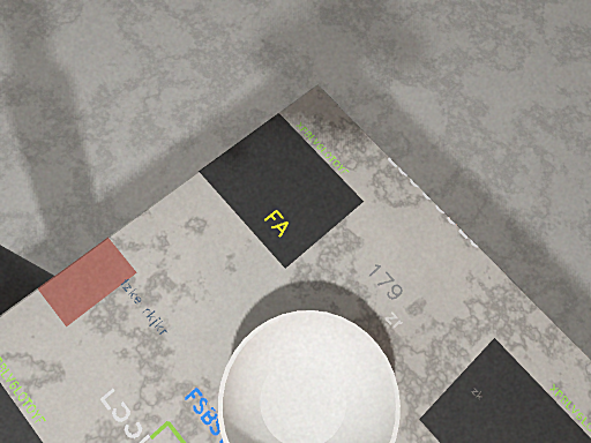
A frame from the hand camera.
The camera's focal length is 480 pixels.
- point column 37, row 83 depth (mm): 1281
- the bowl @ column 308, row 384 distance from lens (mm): 358
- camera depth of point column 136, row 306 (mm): 367
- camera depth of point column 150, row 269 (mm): 377
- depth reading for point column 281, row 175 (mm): 413
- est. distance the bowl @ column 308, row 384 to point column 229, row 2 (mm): 1327
